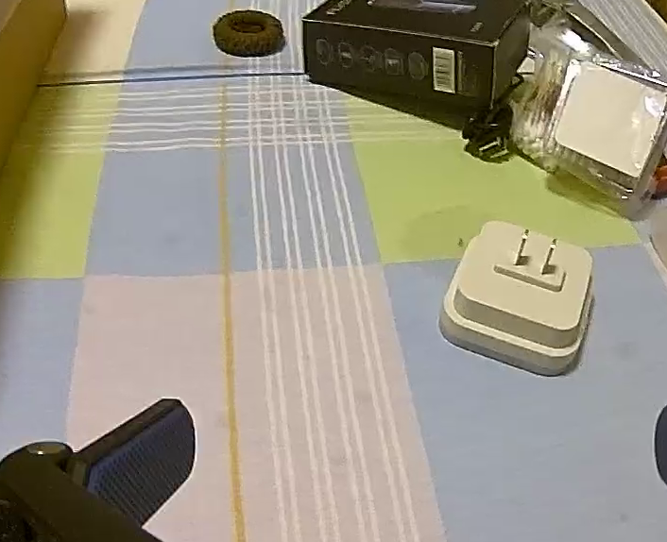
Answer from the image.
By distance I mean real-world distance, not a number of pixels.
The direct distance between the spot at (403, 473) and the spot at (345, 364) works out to 5.7cm.
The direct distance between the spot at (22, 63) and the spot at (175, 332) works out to 21.6cm.
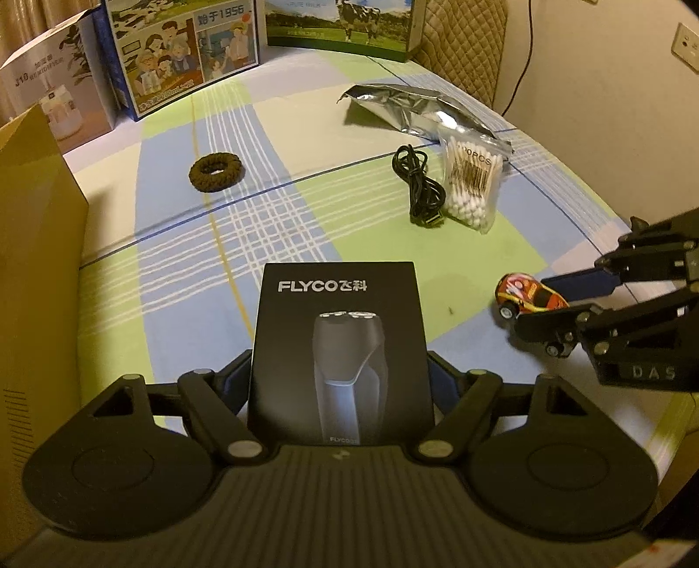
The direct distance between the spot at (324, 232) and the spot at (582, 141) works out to 82.1cm.
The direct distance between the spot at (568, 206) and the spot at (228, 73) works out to 49.4cm.
